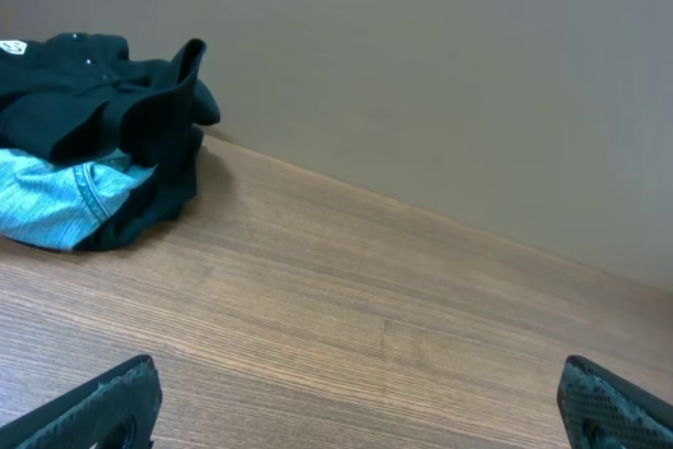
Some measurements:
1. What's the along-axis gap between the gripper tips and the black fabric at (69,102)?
0.271 metres.
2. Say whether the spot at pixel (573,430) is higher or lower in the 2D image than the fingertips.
Lower.
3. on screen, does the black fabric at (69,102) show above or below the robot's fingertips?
Above.
